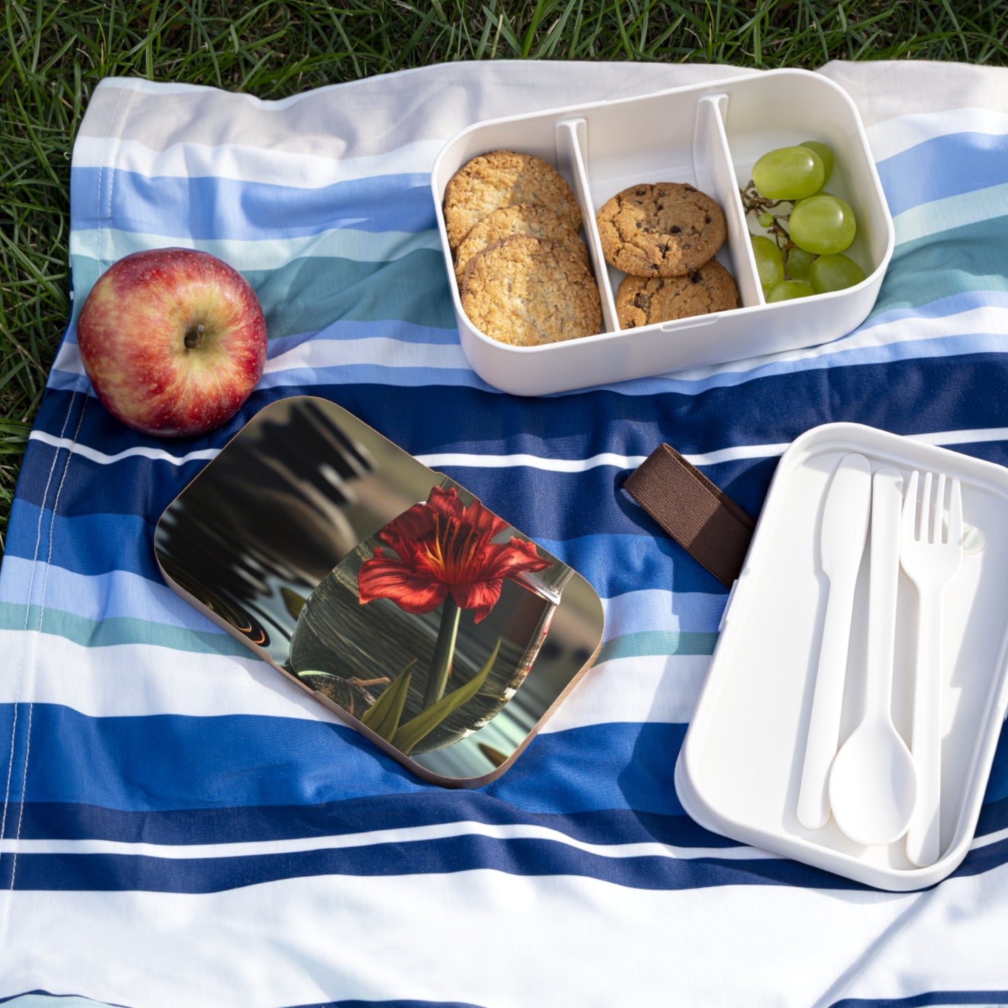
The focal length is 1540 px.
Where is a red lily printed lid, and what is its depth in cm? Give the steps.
Position in the image: (381, 590)
Opposite edges: (203, 471), (557, 704)
Size in pixels = sqrt((557 - 203)^2 + (704 - 471)^2) = 424 px
Physical size ≈ 17.4 cm
Depth = focal length * physical size / size in pixels = 1540 * 17.4 / 424 = 63.2 cm
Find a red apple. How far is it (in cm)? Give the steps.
Position in the image: (171, 341)
Opposite edges: (117, 262), (228, 419)
Size in pixels = sqrt((228 - 117)^2 + (419 - 262)^2) = 192 px
Physical size ≈ 7.9 cm
Depth = focal length * physical size / size in pixels = 1540 * 7.9 / 192 = 63.4 cm
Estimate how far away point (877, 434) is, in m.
0.626
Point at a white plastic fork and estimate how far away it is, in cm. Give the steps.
Position in the image: (930, 581)
Opposite edges: (923, 865), (930, 475)
Size in pixels = sqrt((930 - 923)^2 + (865 - 475)^2) = 390 px
Physical size ≈ 15.2 cm
Depth = focal length * physical size / size in pixels = 1540 * 15.2 / 390 = 60.0 cm
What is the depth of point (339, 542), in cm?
64.1
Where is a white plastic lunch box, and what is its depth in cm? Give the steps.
Position in the image: (713, 167)
Opposite edges: (455, 296), (870, 158)
Size in pixels = sqrt((870 - 455)^2 + (296 - 158)^2) = 437 px
Physical size ≈ 18.4 cm
Depth = focal length * physical size / size in pixels = 1540 * 18.4 / 437 = 64.8 cm
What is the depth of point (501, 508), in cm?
64.9
